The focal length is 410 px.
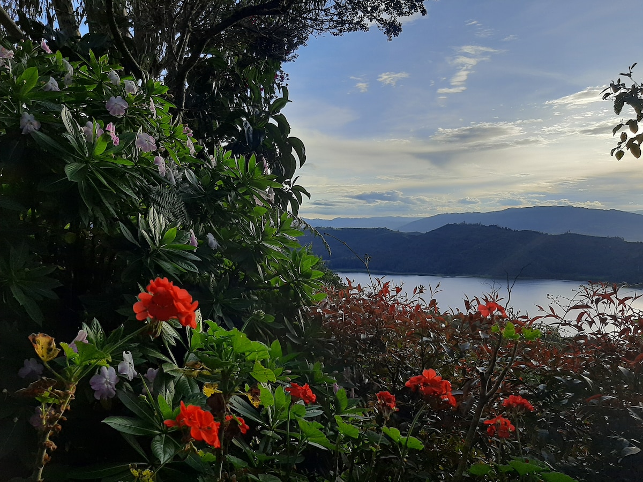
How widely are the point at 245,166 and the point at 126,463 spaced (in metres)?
1.34

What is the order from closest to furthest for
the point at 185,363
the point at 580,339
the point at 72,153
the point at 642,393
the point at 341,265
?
the point at 185,363 < the point at 72,153 < the point at 642,393 < the point at 580,339 < the point at 341,265

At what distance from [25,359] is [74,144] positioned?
654mm

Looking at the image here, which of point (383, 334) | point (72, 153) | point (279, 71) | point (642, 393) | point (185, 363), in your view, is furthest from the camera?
point (279, 71)

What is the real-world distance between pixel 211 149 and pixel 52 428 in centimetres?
419

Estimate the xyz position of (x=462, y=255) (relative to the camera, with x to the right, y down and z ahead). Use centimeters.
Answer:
(240, 25, 699)

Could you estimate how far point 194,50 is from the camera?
3938 mm

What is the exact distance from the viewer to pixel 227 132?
14.6 ft

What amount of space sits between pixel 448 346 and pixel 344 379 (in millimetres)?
513

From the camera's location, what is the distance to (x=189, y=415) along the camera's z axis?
76 cm

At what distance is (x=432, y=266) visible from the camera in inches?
268

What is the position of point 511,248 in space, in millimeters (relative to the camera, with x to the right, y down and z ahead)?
(3264, 133, 7039)

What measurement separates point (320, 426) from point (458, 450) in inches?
26.5

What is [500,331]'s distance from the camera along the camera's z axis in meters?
1.12

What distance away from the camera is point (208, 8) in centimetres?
489

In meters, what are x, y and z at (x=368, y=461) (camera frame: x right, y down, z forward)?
(0.17, 0.81, 1.51)

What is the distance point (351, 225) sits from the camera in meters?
7.22

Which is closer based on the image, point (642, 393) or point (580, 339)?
point (642, 393)

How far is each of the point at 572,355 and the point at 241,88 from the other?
16.1ft

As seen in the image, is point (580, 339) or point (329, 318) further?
point (329, 318)

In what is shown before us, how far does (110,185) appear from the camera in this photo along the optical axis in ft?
4.48

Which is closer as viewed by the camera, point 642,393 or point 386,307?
point 642,393

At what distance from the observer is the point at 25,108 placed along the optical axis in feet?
4.39
